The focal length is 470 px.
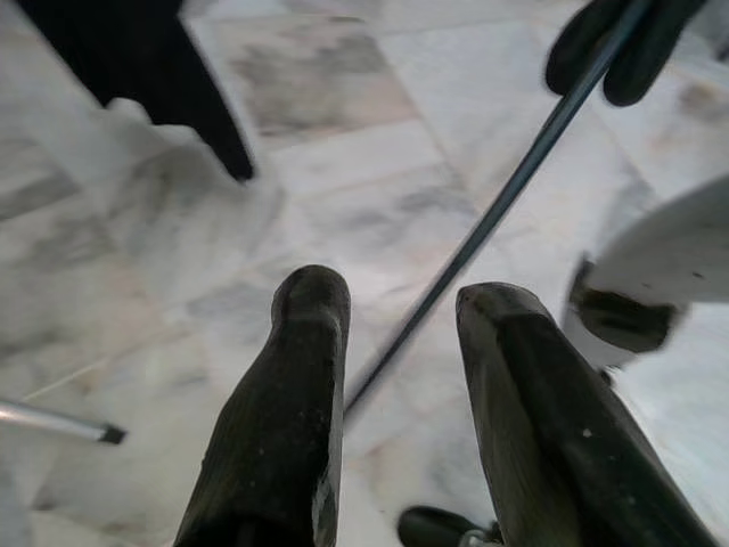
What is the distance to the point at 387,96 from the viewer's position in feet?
3.115

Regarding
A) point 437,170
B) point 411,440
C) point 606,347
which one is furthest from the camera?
point 437,170

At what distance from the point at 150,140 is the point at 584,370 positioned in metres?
1.022

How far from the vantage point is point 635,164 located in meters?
0.897

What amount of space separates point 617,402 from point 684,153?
105.7 cm

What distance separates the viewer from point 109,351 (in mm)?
809

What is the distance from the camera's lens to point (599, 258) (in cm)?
36.8

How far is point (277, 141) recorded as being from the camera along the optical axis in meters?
0.920

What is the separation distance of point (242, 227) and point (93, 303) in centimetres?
29.8

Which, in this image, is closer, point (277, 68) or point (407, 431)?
point (407, 431)

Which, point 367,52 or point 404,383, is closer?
point 404,383

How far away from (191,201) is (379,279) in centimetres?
39.4

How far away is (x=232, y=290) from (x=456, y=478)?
48.9 centimetres

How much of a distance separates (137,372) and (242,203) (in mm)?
353

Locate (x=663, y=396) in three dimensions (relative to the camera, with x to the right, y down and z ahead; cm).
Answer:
(48.2, 19.8, 74.2)

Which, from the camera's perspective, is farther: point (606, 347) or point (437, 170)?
point (437, 170)

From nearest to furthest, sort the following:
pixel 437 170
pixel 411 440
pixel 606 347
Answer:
pixel 606 347, pixel 411 440, pixel 437 170

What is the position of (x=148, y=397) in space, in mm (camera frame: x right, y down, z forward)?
(-369, 209, 780)

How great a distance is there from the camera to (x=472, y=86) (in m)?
0.956

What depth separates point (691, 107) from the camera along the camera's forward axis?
0.941 metres

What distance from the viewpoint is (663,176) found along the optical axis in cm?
88.9

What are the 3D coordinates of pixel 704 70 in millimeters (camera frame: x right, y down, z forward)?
(718, -433, 973)

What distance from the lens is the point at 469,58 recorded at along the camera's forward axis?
0.979 metres
